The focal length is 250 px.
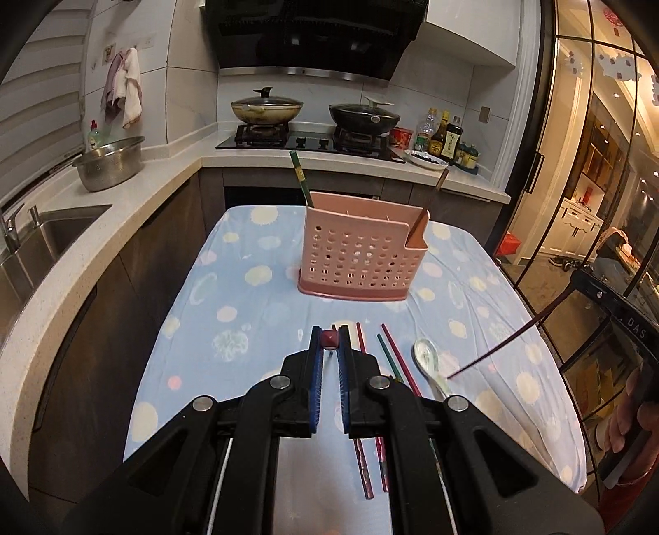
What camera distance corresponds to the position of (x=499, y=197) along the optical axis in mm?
944

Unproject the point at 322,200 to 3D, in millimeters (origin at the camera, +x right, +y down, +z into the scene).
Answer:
(-11, -98, 362)

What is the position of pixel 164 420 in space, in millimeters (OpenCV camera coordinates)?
(-188, 175, 203)

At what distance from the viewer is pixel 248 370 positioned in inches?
11.06

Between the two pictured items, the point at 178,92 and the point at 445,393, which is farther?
the point at 178,92

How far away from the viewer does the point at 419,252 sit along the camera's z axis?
0.359 metres

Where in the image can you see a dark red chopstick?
(330, 338)

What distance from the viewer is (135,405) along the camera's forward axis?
0.202 meters

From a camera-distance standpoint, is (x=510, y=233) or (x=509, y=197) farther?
(x=510, y=233)

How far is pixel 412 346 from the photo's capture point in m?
0.346

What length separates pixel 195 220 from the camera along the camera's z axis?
836 millimetres

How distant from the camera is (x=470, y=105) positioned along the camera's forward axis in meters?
1.124

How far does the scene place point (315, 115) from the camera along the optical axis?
3.967 feet

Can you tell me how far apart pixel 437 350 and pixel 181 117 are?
1.125 meters

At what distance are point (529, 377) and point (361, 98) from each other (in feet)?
4.648

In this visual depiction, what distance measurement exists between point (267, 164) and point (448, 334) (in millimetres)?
756

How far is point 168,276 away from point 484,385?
80.6 cm

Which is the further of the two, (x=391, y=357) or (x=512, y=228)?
(x=512, y=228)
